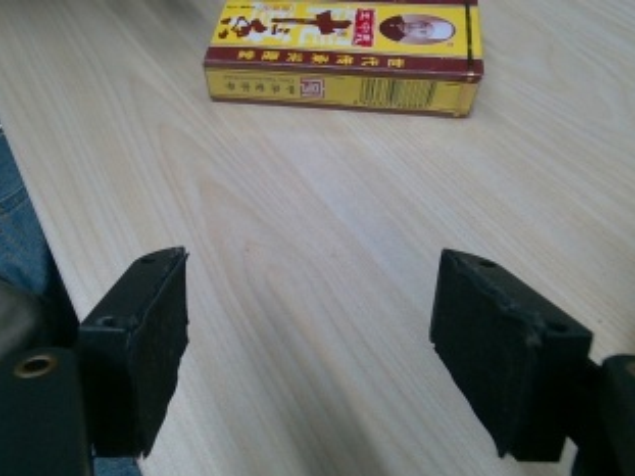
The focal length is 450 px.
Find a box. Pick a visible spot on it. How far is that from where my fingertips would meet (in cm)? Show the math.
Where the fingertips would meet: pixel (301, 270), depth ≈ 11.2 cm
Box: pixel (342, 56), depth ≈ 19.3 cm
Forward = object depth − fingertip depth = 19.3 − 11.2 = 8.1 cm
Right of the fingertips ≈ 2.4 cm
Down from the fingertips ≈ -8.9 cm
Straight-line distance = √(forward² + right² + down²) = √(8.1² + 2.4² + (-8.9)²) = 12.3 cm
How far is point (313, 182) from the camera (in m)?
0.189
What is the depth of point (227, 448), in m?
0.140
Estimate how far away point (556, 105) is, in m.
0.199
